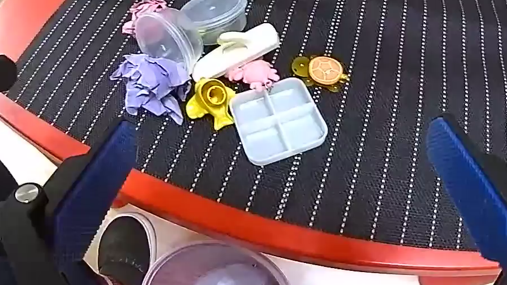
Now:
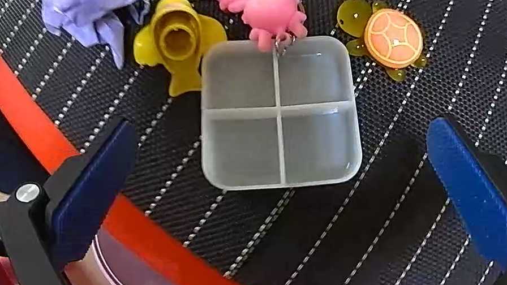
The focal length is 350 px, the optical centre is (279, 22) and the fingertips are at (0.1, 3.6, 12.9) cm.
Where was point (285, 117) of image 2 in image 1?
[282, 121]
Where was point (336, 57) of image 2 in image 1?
[298, 87]
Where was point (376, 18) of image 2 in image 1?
[313, 62]
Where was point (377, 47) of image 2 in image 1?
[317, 76]
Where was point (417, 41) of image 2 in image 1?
[339, 68]
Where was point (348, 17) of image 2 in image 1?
[297, 66]
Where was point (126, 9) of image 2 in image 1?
[177, 90]
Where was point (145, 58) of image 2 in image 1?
[196, 113]
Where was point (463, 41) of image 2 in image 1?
[368, 61]
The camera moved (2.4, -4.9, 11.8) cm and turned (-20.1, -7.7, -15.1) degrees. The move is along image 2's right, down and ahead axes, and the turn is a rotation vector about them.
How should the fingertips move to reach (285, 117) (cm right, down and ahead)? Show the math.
Same point in image 1: (282, 121)
Lens distortion: small
Without the rotation = (282, 121) rotated by (20.1, 7.7, 15.1) degrees = (319, 1)
Shift in y = 1 - 117 = -116 px
Pixels from centre = 1 - 22 = -21 px
Depth = (focal length * move down - pixels from centre * move ahead) / shift = (350 * (-4.9) - (-21) * 11.8) / (-116) = (-1715 - (-247.8)) / (-116) = -1467.2 / (-116) = 12.6 cm
Right of the camera = (x - centre x) * depth / focal length = (285 - 279) * 12.6 / 350 = 0.2 cm
Down from the camera = (y - centre y) * depth / focal length = (117 - 22) * 12.6 / 350 = 3.4 cm
Offset = (right, down, depth) - fingertips = (0.2, 3.4, 12.6) - (0.1, 3.6, 12.9) = (0.1, -0.2, -0.3) cm
Between the fingers? yes
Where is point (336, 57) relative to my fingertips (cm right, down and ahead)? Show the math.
Same point in image 1: (298, 87)
Lens distortion: small
Without the rotation = (298, 87) rotated by (20.1, 7.7, 15.1) degrees = (344, -27)
Shift in y = -27 - 57 = -84 px
Pixels from centre = -27 - 22 = -49 px
Depth = (focal length * move down - pixels from centre * move ahead) / shift = (350 * (-4.9) - (-49) * 11.8) / (-84) = (-1715 - (-578.2)) / (-84) = -1136.8 / (-84) = 13.5 cm
Right of the camera = (x - centre x) * depth / focal length = (336 - 279) * 13.5 / 350 = 2.2 cm
Down from the camera = (y - centre y) * depth / focal length = (57 - 22) * 13.5 / 350 = 1.4 cm
Offset = (right, down, depth) - fingertips = (2.2, 1.4, 13.5) - (0.1, 3.6, 12.9) = (2.1, -2.2, 0.6) cm
Between the fingers? no
